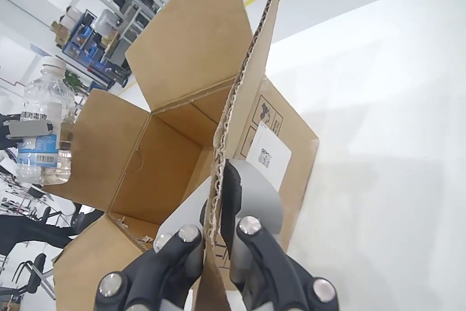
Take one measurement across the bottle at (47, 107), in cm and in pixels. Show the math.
True size ≈ 18.5 cm
Opposite edges: (42, 184), (51, 57)
Size in pixels = sqrt((51 - 42)^2 + (184 - 57)^2) = 127 px
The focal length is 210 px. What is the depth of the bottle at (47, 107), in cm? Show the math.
Distance = focal length * true size / size in pixels = 210 * 18.5 / 127 = 30.6 cm
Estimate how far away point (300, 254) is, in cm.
27.5
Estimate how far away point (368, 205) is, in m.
0.243
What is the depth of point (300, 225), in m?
0.292
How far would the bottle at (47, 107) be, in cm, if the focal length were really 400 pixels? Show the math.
Distance = focal length * true size / size in pixels = 400 * 18.5 / 127 = 58.3 cm
